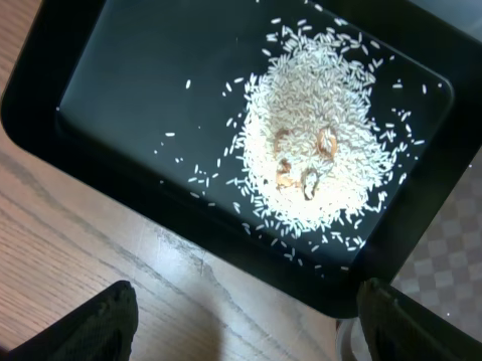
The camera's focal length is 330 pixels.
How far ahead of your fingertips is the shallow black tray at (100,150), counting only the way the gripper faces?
The shallow black tray at (100,150) is 0.160 m ahead.
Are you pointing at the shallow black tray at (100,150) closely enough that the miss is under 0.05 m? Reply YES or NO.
NO
